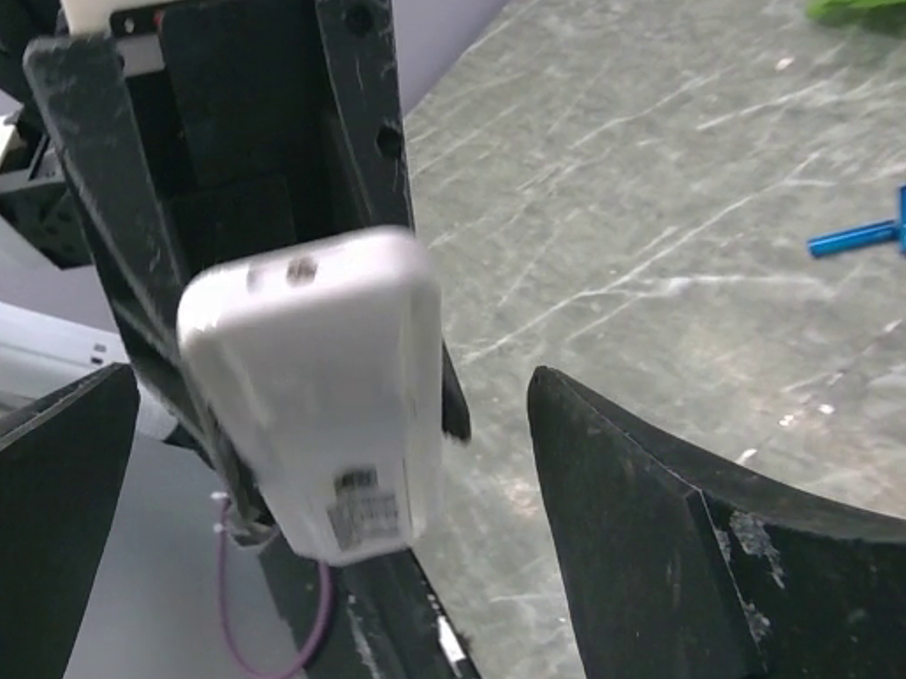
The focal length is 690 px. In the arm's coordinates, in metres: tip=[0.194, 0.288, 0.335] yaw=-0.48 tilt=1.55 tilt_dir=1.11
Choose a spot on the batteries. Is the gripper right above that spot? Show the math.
Batteries: pixel (852, 241)
Going straight down, the gripper lands at: (331, 380)
Offset right in the image ≈ 0.113 m
Offset up in the image ≈ 0.194 m
Image right, in the arm's axes = (cos(yaw), sin(yaw)) = (cos(-0.48), sin(-0.48)) = (0.887, -0.462)
Image up, in the arm's axes = (-sin(yaw), cos(yaw)) = (0.462, 0.887)
Move = offset right × image right + offset up × image up = 0.113 × (0.887, -0.462) + 0.194 × (0.462, 0.887) = (0.190, 0.120) m
Goal = tip + move = (0.194, 0.288) + (0.190, 0.120) = (0.384, 0.408) m
Distance to move = √(0.190² + 0.120²) = 0.225 m
Lined up (within 0.02 m)? 0.225 ≥ 0.02, so no
